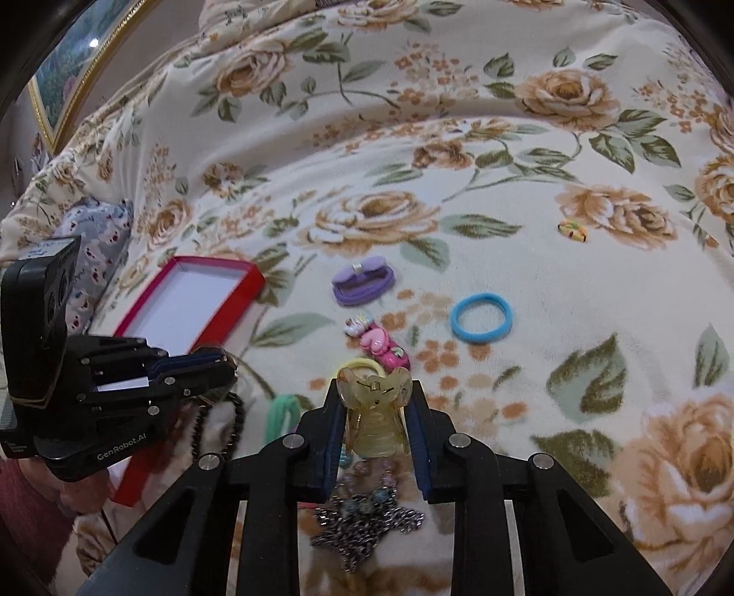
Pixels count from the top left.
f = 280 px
Point (333, 109) has a depth from the camera of 0.39m.
In camera coordinates, point (357, 128) has a depth of 0.42m.
Between point (305, 482) and point (353, 299), the one lying at greater depth is point (353, 299).
The front-to-back separation from point (419, 330) back to point (512, 189) is 0.07m.
Relative to the camera, point (559, 166) sits at a depth of 0.26m.
Point (419, 330) lies at a distance from point (333, 109) of about 0.43m.
